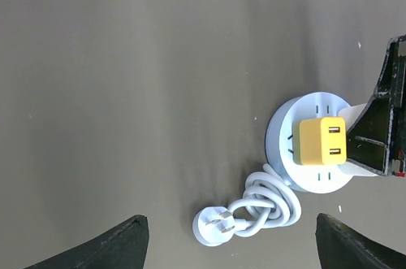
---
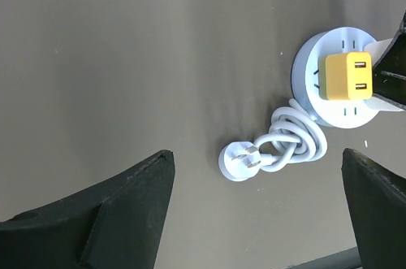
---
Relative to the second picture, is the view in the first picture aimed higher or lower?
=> higher
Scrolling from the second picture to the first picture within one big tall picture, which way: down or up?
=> up
